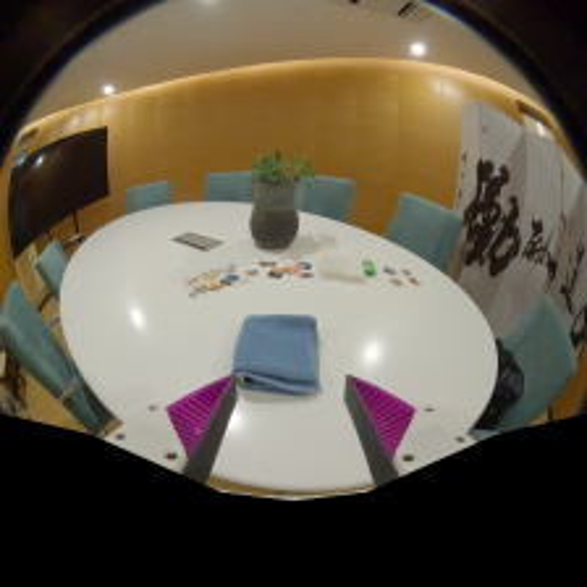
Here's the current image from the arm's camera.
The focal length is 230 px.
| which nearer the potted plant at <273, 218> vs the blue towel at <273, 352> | blue towel |
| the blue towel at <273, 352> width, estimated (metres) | 0.163 |
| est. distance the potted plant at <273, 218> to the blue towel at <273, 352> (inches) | 21.9 |
